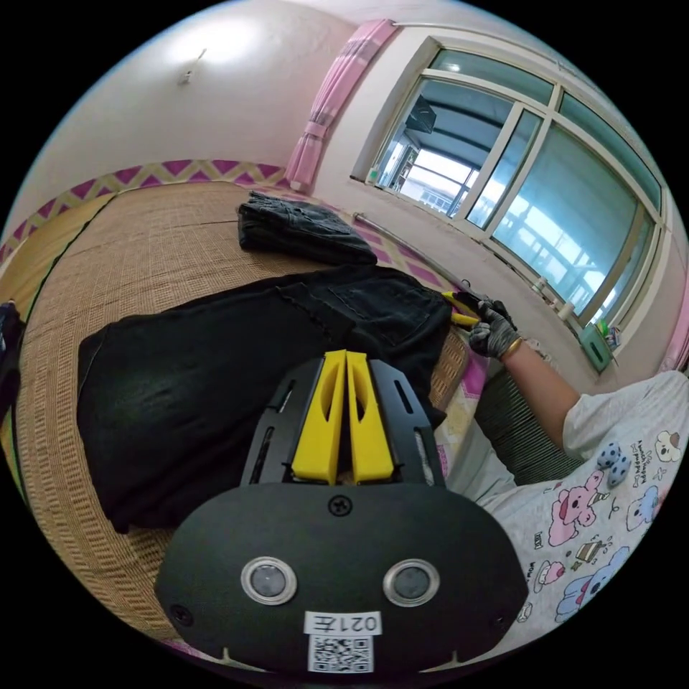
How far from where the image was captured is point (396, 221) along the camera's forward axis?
3.953ft

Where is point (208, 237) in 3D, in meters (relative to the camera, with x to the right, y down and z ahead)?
(-0.379, -0.304, 0.410)

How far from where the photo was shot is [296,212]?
0.47 metres

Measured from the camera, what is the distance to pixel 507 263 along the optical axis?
931 millimetres

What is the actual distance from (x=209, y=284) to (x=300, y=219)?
0.30m

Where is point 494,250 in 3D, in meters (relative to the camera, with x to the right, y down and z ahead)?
(0.898, -0.615, 0.958)

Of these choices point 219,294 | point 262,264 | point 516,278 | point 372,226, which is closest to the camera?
point 219,294

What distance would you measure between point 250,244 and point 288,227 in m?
0.11

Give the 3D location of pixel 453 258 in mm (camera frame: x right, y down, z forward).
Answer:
(653, -574, 1085)

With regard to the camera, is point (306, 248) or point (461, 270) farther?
point (461, 270)

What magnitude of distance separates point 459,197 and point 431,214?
11.68 inches

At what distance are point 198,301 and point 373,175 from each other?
1636mm

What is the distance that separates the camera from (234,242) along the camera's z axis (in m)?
0.43

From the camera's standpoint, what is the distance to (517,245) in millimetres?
906

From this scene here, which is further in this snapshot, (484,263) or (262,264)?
(484,263)

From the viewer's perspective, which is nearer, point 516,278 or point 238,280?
point 238,280

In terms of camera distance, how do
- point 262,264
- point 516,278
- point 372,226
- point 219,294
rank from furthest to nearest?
point 372,226 → point 516,278 → point 262,264 → point 219,294

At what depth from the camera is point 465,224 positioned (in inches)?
40.16

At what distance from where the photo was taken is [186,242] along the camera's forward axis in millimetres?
360

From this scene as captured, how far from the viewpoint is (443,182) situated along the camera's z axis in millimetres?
1038

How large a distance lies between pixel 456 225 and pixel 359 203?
750 mm

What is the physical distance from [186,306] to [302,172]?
74.44 inches

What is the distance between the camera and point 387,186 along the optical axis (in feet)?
4.08
